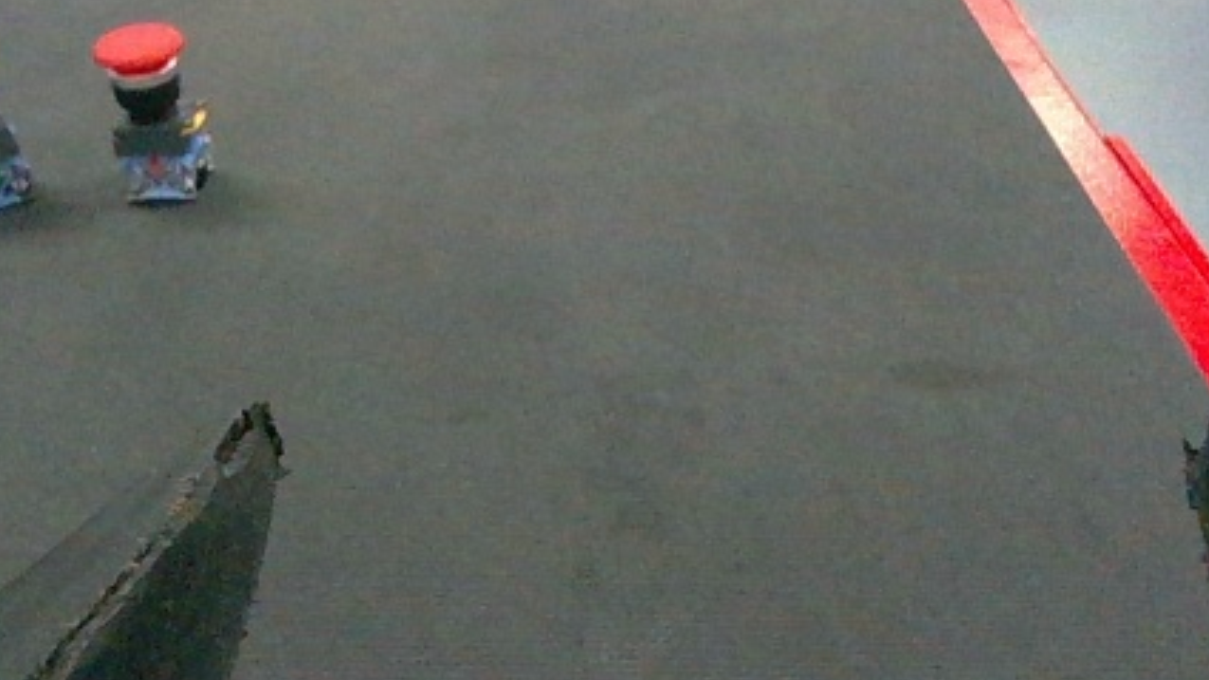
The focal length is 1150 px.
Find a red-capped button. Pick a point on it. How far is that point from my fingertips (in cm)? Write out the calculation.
Where the fingertips would meet: at (727, 444), depth: about 10.1 cm
Red-capped button: at (140, 46), depth: about 49.4 cm
Ahead = object depth - fingertip depth = 49.4 - 10.1 = 39.3 cm
Right of the fingertips: about -21.9 cm
Down from the fingertips: about -8.4 cm
Straight-line distance = sqrt(ahead^2 + right^2 + down^2) = sqrt(39.3^2 + (-21.9)^2 + (-8.4)^2) = 45.8 cm
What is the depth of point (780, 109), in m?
0.626
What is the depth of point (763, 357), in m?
0.441
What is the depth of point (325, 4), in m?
0.749
